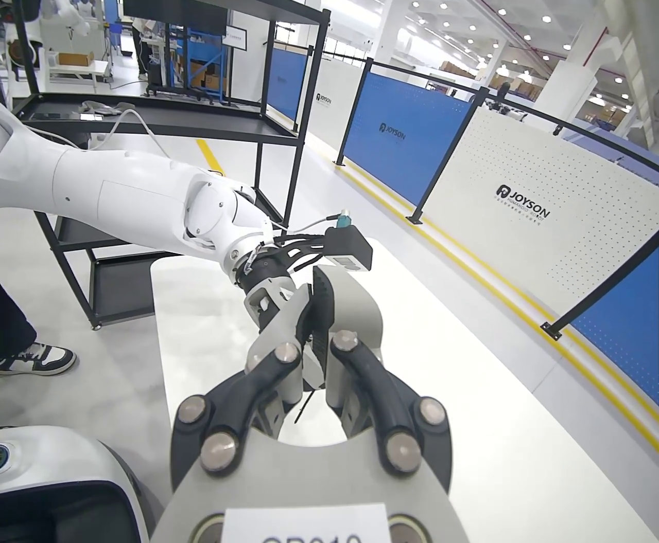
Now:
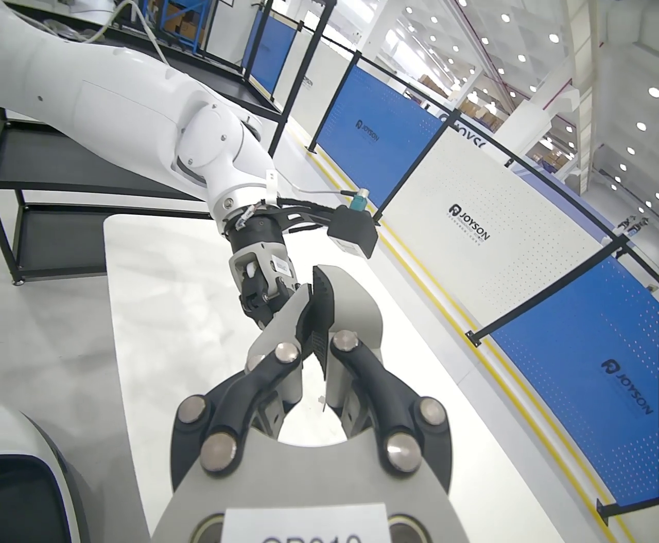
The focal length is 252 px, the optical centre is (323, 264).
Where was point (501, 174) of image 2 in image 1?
[550, 143]
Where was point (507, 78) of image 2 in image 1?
[536, 43]
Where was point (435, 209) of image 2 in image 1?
[481, 195]
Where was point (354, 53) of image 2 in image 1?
[366, 61]
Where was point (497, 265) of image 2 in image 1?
[565, 245]
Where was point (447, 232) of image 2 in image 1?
[499, 216]
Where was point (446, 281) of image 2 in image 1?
[507, 271]
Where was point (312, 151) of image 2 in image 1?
[340, 164]
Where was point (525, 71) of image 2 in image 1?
[554, 31]
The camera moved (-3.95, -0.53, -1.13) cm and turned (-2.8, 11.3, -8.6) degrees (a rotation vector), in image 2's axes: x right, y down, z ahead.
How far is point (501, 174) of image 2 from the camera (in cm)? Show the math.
In image 1: (550, 143)
Lens distortion: too large to triangulate
Depth by eye ≈ 147.1 cm
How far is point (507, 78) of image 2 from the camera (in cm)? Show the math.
In image 1: (536, 43)
Lens distortion: too large to triangulate
Depth by eye ≈ 510.7 cm
